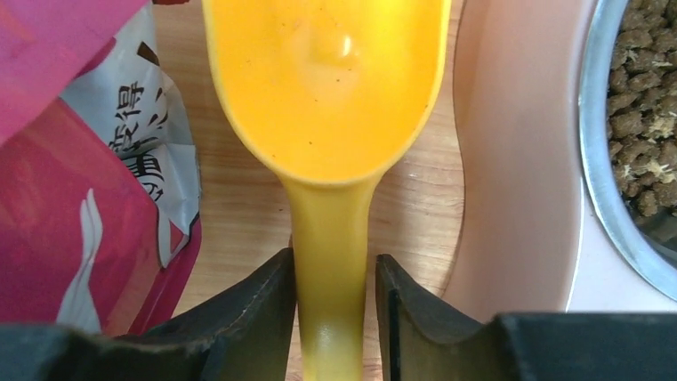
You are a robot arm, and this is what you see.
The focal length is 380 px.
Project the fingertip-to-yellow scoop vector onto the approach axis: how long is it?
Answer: 0.006 metres along the approach axis.
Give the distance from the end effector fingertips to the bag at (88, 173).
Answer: Estimated at 0.095 metres.
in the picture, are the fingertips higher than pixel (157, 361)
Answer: Yes.
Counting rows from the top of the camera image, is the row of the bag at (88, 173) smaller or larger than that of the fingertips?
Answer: The row number is smaller for the bag at (88, 173).
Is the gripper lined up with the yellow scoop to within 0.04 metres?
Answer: no
